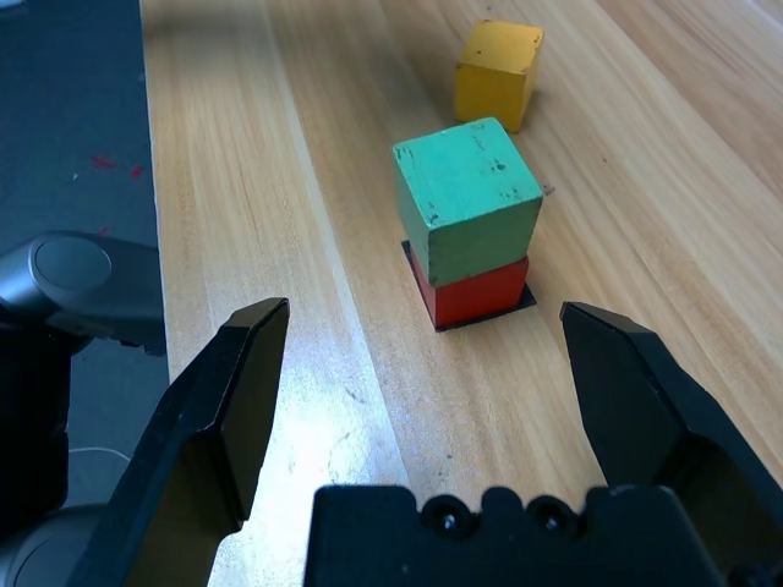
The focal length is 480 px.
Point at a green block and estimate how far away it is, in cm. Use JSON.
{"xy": [469, 195], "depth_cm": 15.8}
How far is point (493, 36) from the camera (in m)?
0.258
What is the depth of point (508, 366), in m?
0.208
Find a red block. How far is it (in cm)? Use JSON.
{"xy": [466, 300], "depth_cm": 20.1}
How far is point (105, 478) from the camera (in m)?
0.999
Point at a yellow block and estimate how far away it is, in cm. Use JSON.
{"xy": [498, 58], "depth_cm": 24.9}
